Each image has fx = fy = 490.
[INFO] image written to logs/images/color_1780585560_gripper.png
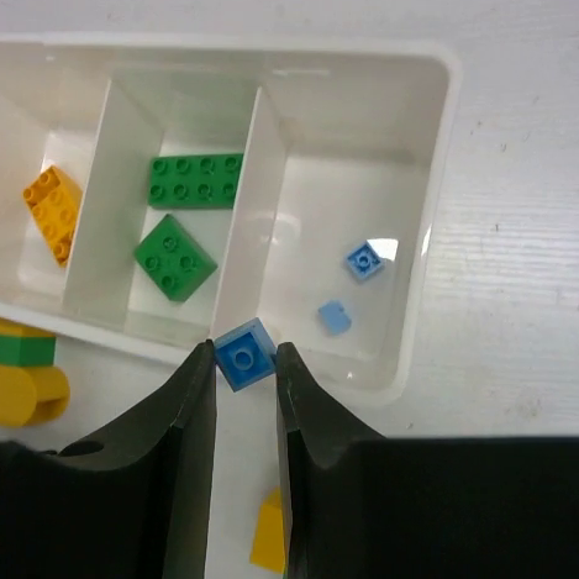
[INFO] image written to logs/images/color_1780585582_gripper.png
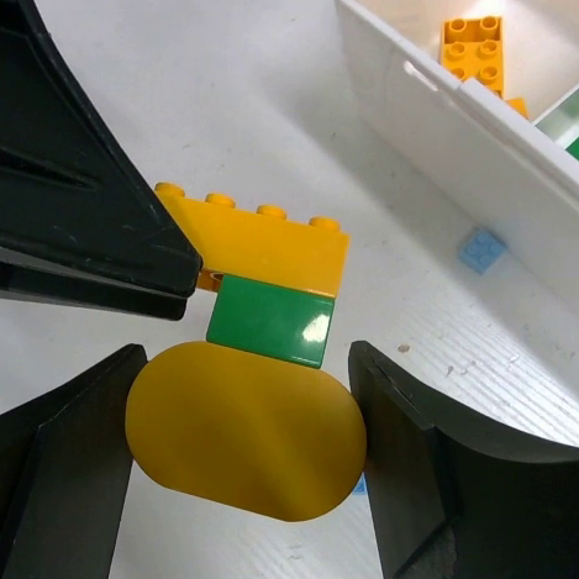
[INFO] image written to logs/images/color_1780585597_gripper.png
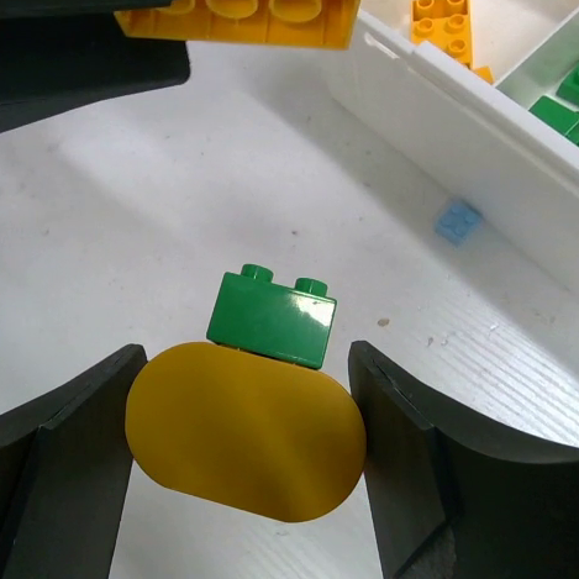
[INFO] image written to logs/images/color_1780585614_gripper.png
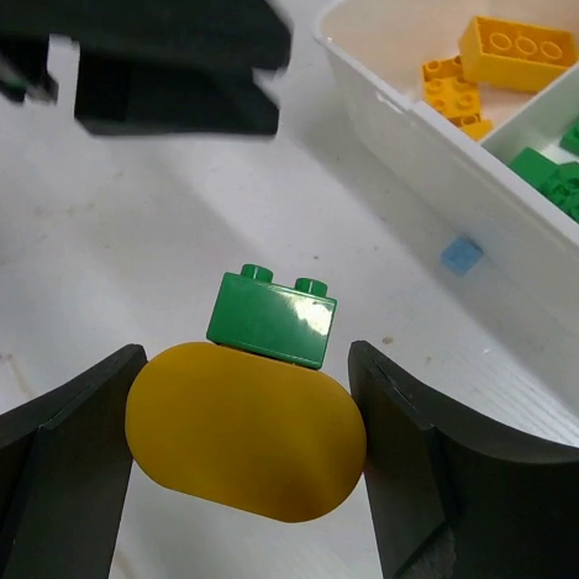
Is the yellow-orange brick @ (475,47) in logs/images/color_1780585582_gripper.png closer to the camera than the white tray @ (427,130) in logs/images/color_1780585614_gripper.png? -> Nope.
